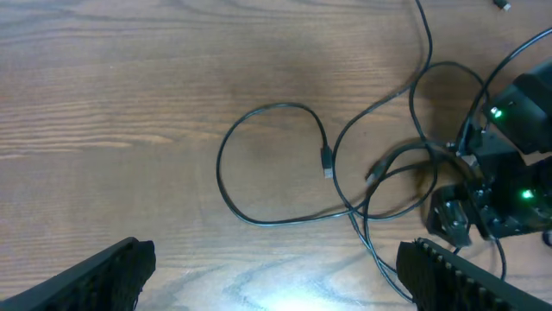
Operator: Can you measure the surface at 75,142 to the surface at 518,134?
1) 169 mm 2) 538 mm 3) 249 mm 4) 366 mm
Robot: 2
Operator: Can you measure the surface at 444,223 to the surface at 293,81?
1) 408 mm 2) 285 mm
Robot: 2
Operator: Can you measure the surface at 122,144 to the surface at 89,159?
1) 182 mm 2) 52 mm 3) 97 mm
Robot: 2
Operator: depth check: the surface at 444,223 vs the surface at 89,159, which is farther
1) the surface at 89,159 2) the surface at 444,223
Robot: 1
